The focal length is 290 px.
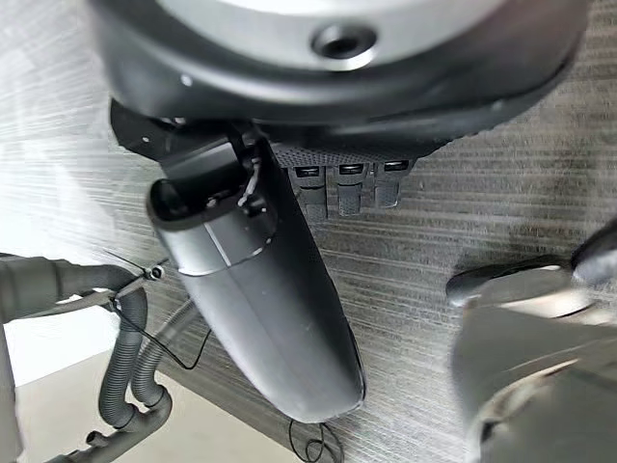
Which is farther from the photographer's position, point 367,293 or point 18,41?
point 18,41

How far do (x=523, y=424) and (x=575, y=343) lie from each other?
0.064m

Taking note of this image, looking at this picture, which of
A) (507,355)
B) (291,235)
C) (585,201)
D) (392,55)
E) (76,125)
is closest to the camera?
(392,55)

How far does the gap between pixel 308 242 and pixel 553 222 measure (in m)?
0.569

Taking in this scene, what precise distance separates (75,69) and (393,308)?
1431 millimetres

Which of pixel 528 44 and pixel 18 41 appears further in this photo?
pixel 18 41

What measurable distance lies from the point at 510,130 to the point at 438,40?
568mm

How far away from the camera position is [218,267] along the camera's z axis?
6.3cm

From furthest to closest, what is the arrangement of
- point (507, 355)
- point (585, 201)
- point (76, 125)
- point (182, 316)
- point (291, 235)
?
point (76, 125), point (182, 316), point (585, 201), point (507, 355), point (291, 235)

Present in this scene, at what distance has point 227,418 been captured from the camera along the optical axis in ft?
3.136

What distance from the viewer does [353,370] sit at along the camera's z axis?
0.091 meters

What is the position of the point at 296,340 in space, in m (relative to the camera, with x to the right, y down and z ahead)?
(-0.003, 0.026, 0.075)

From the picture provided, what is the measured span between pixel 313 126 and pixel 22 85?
2003 mm

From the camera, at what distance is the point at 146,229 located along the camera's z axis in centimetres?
103.8

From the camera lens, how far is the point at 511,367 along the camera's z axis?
0.193 meters

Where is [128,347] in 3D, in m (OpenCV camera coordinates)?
(-0.345, 0.205, 0.566)

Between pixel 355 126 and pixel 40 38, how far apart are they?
6.050 ft

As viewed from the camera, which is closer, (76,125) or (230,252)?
(230,252)

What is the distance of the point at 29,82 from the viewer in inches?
52.04

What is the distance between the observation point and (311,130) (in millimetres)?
66

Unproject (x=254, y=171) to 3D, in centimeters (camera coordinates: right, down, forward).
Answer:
(-1.1, -1.5, 6.3)

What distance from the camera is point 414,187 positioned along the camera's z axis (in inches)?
22.62

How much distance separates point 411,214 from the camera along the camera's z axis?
0.586 meters
